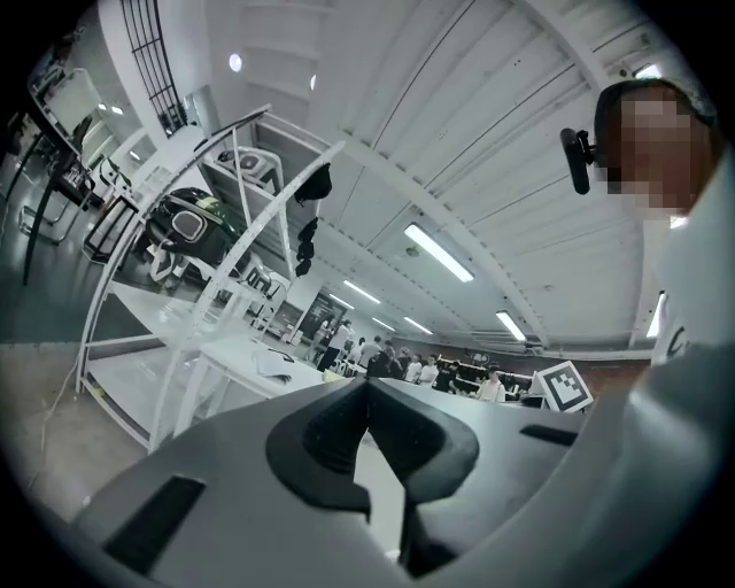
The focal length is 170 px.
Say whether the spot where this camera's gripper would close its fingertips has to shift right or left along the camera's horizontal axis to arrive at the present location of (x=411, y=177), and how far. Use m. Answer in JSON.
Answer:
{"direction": "right", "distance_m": 0.527}

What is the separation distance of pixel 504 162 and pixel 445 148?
588mm

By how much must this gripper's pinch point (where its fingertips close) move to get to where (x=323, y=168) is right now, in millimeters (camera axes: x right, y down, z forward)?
(-246, -752, 710)

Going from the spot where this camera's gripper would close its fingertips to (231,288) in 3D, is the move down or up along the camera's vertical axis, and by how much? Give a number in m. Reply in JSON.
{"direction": "up", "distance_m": 0.080}

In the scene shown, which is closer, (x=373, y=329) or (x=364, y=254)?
(x=364, y=254)

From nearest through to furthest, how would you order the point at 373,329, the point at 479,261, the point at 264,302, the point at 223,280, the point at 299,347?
the point at 223,280
the point at 264,302
the point at 479,261
the point at 299,347
the point at 373,329

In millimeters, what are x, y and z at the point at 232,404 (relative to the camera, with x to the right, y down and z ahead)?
(-1342, 1111, 1309)

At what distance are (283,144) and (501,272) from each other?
9.941 feet

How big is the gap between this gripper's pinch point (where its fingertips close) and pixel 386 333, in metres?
6.02

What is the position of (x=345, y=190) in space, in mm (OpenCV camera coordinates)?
(-327, -1610, 2424)

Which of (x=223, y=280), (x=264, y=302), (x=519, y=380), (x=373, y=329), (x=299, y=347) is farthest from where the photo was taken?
(x=373, y=329)

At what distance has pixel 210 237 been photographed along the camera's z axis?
1.961ft

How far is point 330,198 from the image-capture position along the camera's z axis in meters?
2.73

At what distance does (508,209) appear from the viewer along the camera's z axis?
1.50 meters

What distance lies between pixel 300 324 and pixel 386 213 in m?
4.14

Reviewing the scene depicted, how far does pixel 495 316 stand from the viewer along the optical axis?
3545 mm

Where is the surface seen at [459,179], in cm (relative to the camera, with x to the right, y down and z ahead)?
(100.6, -123.7, 153.4)

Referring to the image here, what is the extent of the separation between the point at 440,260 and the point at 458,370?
3815 mm

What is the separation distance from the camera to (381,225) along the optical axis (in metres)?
2.85

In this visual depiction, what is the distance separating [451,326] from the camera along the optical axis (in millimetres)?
4914

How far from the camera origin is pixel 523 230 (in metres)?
1.59

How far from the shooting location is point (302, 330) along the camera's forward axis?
5157mm

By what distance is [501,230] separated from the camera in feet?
5.83

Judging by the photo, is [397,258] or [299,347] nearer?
[397,258]

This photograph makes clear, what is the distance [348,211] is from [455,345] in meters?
4.94

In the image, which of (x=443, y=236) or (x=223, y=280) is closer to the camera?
(x=223, y=280)

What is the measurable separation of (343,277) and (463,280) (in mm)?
3580
